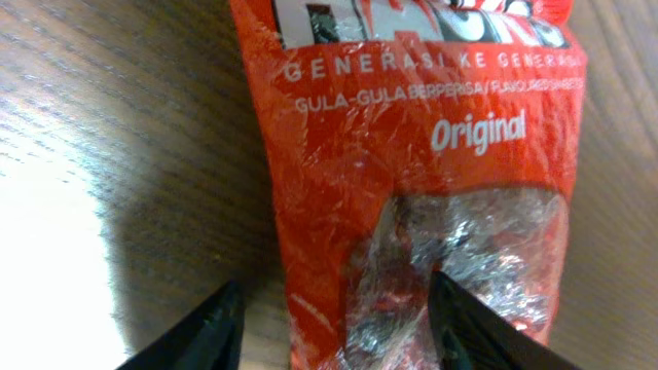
Prompt: Who's closer to the camera, the surface at (413, 318) or the surface at (617, 222)?
Response: The surface at (413, 318) sits closer.

Prompt: how far away is the surface at (147, 136) from the camera in this shot
Answer in mm. Roughly is fine.
Response: 80 mm or so.

Prompt: For this image, determine the depth of the surface at (345, 308). Answer in mm. Roughly is fine.
Response: Roughly 75 mm from the viewpoint.

Prompt: For the log: distance between the surface at (617, 222) and the surface at (534, 153), in mm? Roughly is fine.
Response: Roughly 140 mm.

Prompt: How far apart, point to point, are the surface at (413, 318) and the surface at (551, 336), in mm? Roughly is fine.
Response: Best guess: 132 mm.

Prompt: Would you say the surface at (534, 153) or the surface at (551, 336) is farther from the camera?
Response: Looks like the surface at (551, 336).

Prompt: Let me know the depth of the surface at (242, 262). Answer in mm. Roughly is fine.
Response: Depth: 96 mm.

